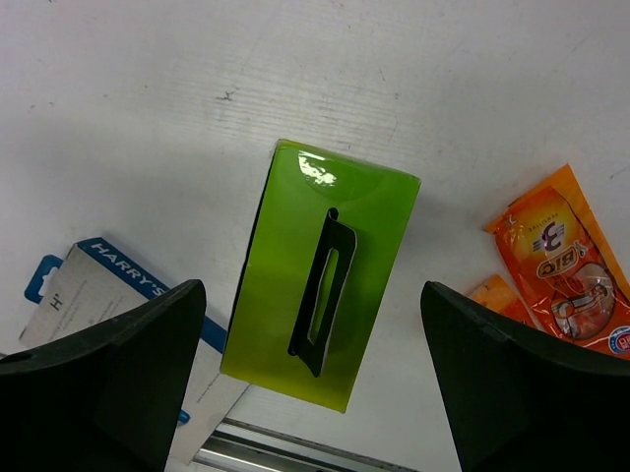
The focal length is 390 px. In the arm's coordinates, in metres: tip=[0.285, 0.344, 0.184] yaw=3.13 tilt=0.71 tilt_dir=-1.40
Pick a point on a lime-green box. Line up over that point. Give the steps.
Lime-green box: at (333, 216)
Going straight down, the gripper lands at: (305, 283)
Error right in the image ≈ 0.011 m
Error up in the image ≈ 0.026 m
Image right, in the arm's axes = (cos(yaw), sin(yaw)) = (cos(3.13), sin(3.13)) = (-1.000, 0.012)
Image up, in the arm's axes = (-sin(yaw), cos(yaw)) = (-0.012, -1.000)
Move = error right × image right + error up × image up = 0.011 × (-1.000, 0.012) + 0.026 × (-0.012, -1.000) = (-0.011, -0.026) m
Target = tip + move = (0.285, 0.344) + (-0.011, -0.026) = (0.274, 0.318) m
Distance to move = √((-0.011)² + (-0.026)²) = 0.028 m
Already lined up (within 0.02 m)? 0.028 ≥ 0.02, so no
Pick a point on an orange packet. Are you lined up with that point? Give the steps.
Orange packet: at (556, 253)
Going straight down, the gripper lands at: (305, 283)
Error right in the image ≈ 0.164 m
Error up in the image ≈ -0.017 m, after correcting for the viewing angle (in raw pixels, the point is above the landing spot)
Image right, in the arm's axes = (cos(yaw), sin(yaw)) = (cos(3.13), sin(3.13)) = (-1.000, 0.012)
Image up, in the arm's axes = (-sin(yaw), cos(yaw)) = (-0.012, -1.000)
Move = error right × image right + error up × image up = 0.164 × (-1.000, 0.012) + (-0.017) × (-0.012, -1.000) = (-0.164, 0.019) m
Target = tip + move = (0.285, 0.344) + (-0.164, 0.019) = (0.121, 0.363) m
Distance to move = √((-0.164)² + 0.019²) = 0.165 m
Lined up (within 0.02 m)? 0.165 ≥ 0.02, so no
